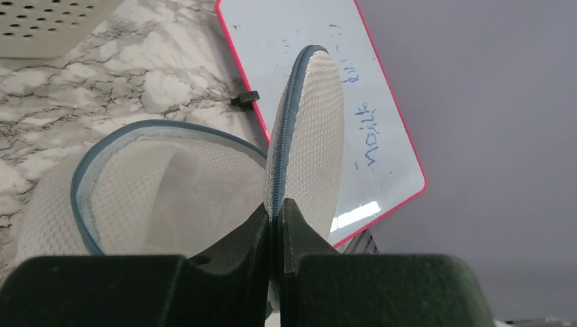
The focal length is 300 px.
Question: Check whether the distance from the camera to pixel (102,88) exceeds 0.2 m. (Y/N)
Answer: Y

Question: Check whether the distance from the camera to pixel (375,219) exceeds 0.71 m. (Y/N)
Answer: N

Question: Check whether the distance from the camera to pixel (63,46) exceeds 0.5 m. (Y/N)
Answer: N

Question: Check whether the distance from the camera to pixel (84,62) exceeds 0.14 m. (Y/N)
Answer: Y

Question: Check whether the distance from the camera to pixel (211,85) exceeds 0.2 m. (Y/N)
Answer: Y

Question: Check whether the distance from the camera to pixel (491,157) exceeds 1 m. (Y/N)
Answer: N

